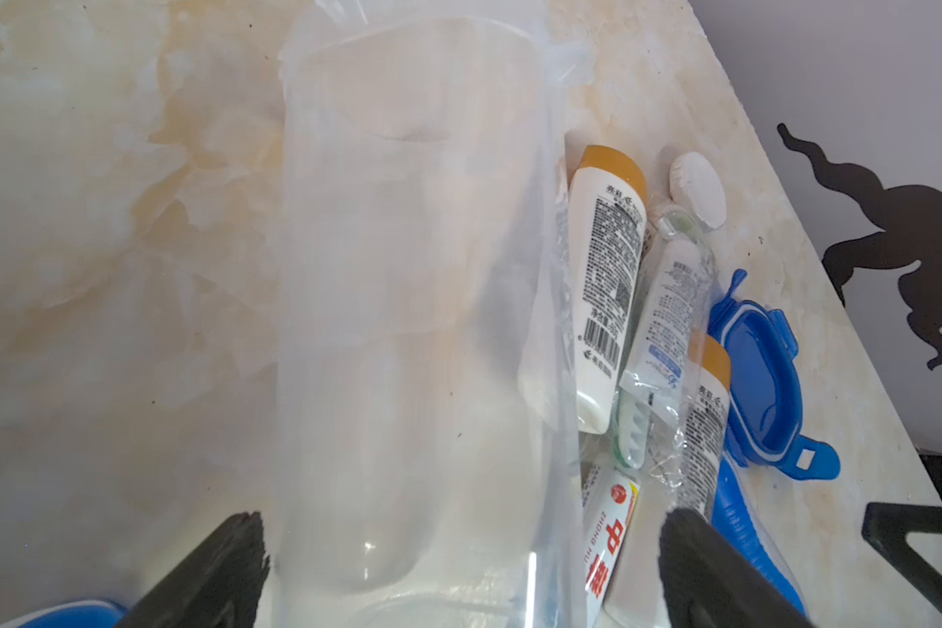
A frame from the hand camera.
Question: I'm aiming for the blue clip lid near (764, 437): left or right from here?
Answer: For the blue clip lid near (764, 437), it's right.

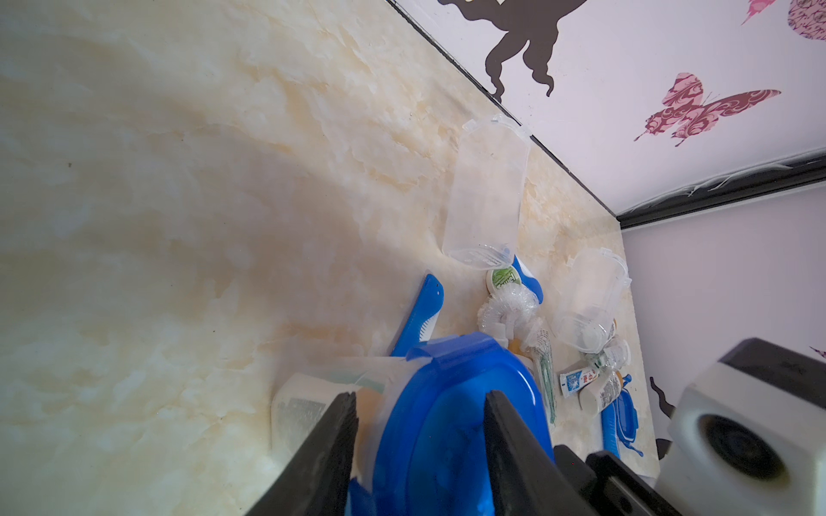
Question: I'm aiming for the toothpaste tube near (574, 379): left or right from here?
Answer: For the toothpaste tube near (574, 379), it's right.

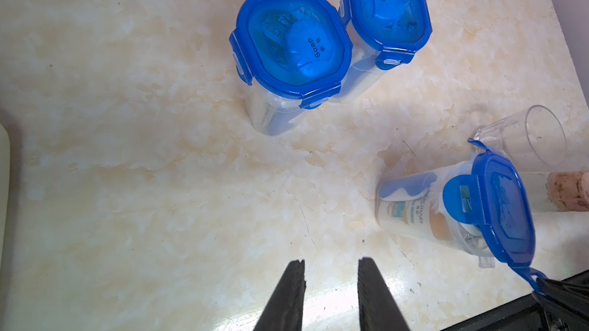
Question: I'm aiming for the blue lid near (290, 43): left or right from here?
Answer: For the blue lid near (290, 43), it's left.

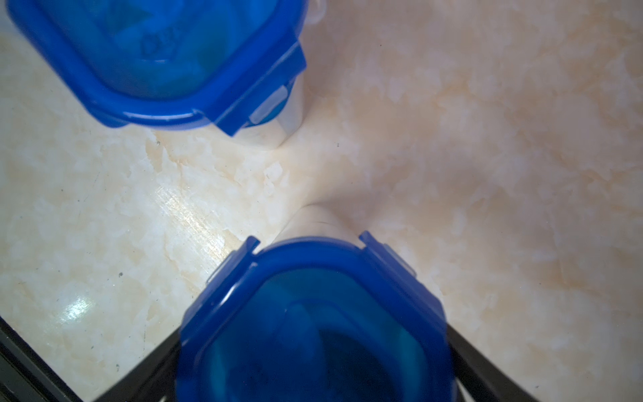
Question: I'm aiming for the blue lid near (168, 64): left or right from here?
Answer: For the blue lid near (168, 64), it's left.

